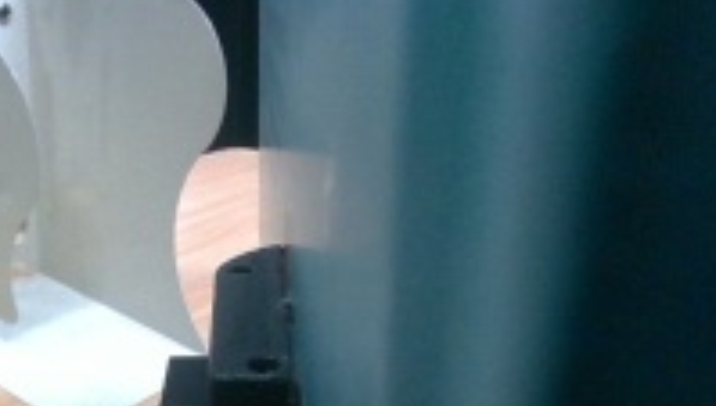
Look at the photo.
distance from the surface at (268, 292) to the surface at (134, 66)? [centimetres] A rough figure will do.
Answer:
approximately 27 centimetres
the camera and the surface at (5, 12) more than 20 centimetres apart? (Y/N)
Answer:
Y
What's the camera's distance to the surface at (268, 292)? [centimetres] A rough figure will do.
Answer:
approximately 11 centimetres
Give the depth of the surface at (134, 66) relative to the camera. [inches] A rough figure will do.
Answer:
approximately 14 inches
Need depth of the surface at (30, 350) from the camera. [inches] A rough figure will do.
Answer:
approximately 14 inches
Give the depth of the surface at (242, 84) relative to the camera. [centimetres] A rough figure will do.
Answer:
approximately 152 centimetres
